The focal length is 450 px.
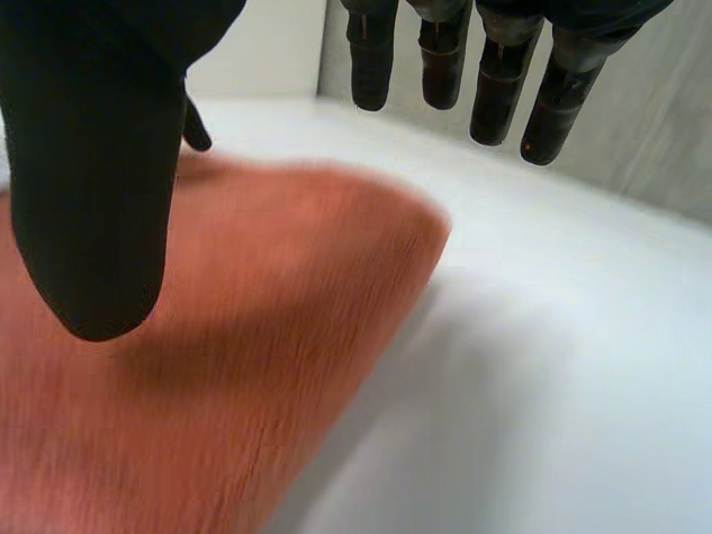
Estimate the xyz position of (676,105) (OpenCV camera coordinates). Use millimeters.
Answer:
(362, -183, 496)

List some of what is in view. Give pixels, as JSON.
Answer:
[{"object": "cloth", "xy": [224, 335]}]

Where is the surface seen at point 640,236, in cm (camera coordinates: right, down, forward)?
(29.1, -3.1, 45.1)

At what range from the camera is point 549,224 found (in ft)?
1.445

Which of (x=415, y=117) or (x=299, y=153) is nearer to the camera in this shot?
(x=299, y=153)

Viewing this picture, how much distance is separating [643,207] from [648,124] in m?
0.098

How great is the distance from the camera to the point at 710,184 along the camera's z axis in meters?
0.495

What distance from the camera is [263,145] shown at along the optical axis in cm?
50.7

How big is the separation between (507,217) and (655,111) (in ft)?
0.818

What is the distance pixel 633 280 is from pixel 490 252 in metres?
0.119

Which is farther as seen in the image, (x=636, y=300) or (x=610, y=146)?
(x=610, y=146)

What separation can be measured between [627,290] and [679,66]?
315mm

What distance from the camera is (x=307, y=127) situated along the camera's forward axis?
2.025ft

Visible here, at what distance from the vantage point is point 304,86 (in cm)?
82.9

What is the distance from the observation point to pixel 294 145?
0.528 m

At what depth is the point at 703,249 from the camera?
0.446 metres

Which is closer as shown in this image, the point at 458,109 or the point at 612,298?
the point at 612,298

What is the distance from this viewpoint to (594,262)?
14.97 inches
